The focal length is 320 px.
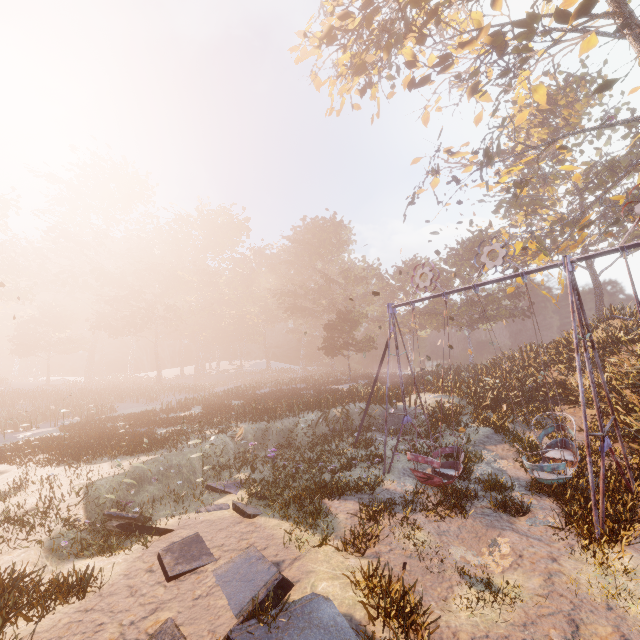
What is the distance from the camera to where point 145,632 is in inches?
218

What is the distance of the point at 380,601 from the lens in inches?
222

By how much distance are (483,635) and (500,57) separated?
22.2m

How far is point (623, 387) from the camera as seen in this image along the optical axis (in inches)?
538

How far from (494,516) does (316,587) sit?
5.04 meters

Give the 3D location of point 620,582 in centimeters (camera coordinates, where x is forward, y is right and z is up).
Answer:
(548, 515, -450)

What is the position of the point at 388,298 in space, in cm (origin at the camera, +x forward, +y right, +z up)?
(5556, 1189, 373)

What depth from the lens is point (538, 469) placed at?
352 inches

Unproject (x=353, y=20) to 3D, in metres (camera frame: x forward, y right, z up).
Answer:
(16.19, 1.69, 15.15)

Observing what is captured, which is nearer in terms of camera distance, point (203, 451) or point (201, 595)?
point (201, 595)

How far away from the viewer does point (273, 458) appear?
13711 millimetres

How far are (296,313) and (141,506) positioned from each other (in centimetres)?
4044

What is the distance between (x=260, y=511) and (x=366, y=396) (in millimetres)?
13944

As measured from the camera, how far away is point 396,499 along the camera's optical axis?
9492 mm

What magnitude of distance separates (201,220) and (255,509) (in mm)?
59093

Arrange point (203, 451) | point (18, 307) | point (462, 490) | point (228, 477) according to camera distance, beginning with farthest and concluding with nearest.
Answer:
point (18, 307) > point (203, 451) > point (228, 477) > point (462, 490)

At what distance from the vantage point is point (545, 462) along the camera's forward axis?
10211mm

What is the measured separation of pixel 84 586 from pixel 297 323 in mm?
71935

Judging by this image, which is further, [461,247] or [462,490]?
[461,247]

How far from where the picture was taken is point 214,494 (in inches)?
443

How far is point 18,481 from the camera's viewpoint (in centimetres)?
1174

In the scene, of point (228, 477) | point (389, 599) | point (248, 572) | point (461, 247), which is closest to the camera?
point (389, 599)
